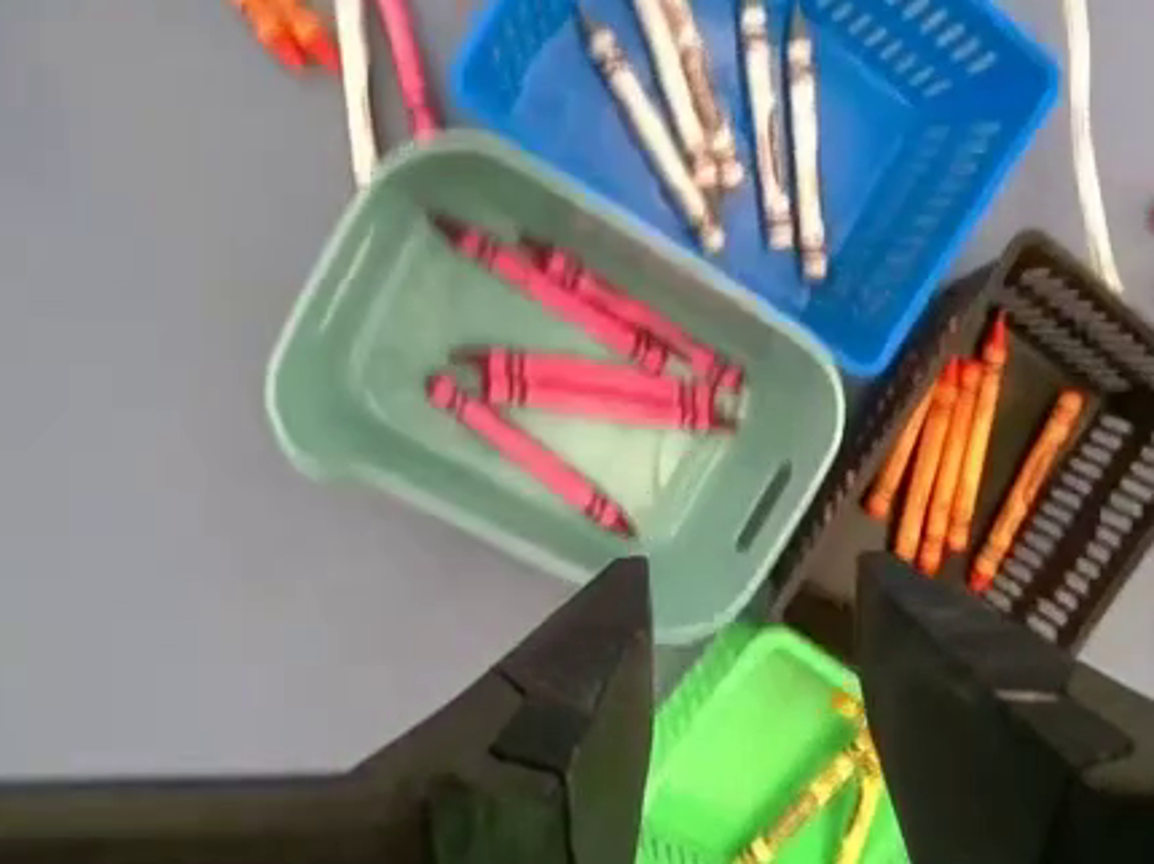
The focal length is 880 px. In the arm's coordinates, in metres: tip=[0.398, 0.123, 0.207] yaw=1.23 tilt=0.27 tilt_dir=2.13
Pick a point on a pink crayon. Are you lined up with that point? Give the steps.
Pink crayon: pixel (530, 457)
Where the gripper would land: (602, 427)
Gap right in the image ≈ -0.025 m
Gap up in the image ≈ -0.009 m
Image right, in the arm's axes = (cos(yaw), sin(yaw)) = (cos(1.23), sin(1.23)) = (0.334, 0.942)
Image up, in the arm's axes = (-sin(yaw), cos(yaw)) = (-0.942, 0.334)
Move = gap right × image right + gap up × image up = -0.025 × (0.334, 0.942) + (-0.009) × (-0.942, 0.334) = (0.000, -0.027) m
New position = tip + move = (0.398, 0.123) + (0.000, -0.027) = (0.398, 0.096) m
Length of the move = √(0.000² + (-0.027)²) = 0.027 m
Lined up (within 0.02 m)? 0.027 ≥ 0.02, so no
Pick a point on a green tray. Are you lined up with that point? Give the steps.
Green tray: pixel (398, 301)
Where the gripper would land: (602, 427)
Gap right in the image ≈ -0.067 m
Gap up in the image ≈ 0.043 m
Image right, in the arm's axes = (cos(yaw), sin(yaw)) = (cos(1.23), sin(1.23)) = (0.334, 0.942)
Image up, in the arm's axes = (-sin(yaw), cos(yaw)) = (-0.942, 0.334)
Move = gap right × image right + gap up × image up = -0.067 × (0.334, 0.942) + 0.043 × (-0.942, 0.334) = (-0.063, -0.049) m
New position = tip + move = (0.398, 0.123) + (-0.063, -0.049) = (0.335, 0.074) m
Length of the move = √((-0.063)² + (-0.049)²) = 0.080 m
Lined up (within 0.02 m)? 0.080 ≥ 0.02, so no
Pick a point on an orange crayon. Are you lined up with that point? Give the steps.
Orange crayon: pixel (1061, 422)
Where the gripper would land: (602, 427)
Gap right in the image ≈ 0.181 m
Gap up in the image ≈ -0.001 m
Image right, in the arm's axes = (cos(yaw), sin(yaw)) = (cos(1.23), sin(1.23)) = (0.334, 0.942)
Image up, in the arm's axes = (-sin(yaw), cos(yaw)) = (-0.942, 0.334)
Move = gap right × image right + gap up × image up = 0.181 × (0.334, 0.942) + (-0.001) × (-0.942, 0.334) = (0.061, 0.170) m
New position = tip + move = (0.398, 0.123) + (0.061, 0.170) = (0.459, 0.293) m
Length of the move = √(0.061² + 0.170²) = 0.181 m
Lined up (within 0.02 m)? 0.181 ≥ 0.02, so no
